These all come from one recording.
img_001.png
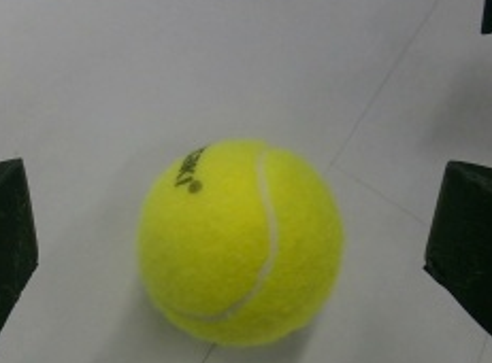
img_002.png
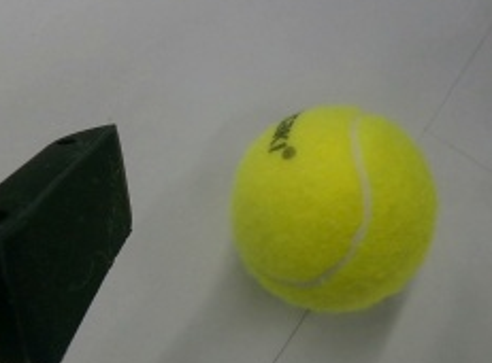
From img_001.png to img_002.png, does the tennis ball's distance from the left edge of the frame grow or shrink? grow
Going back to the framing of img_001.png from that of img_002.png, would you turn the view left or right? right
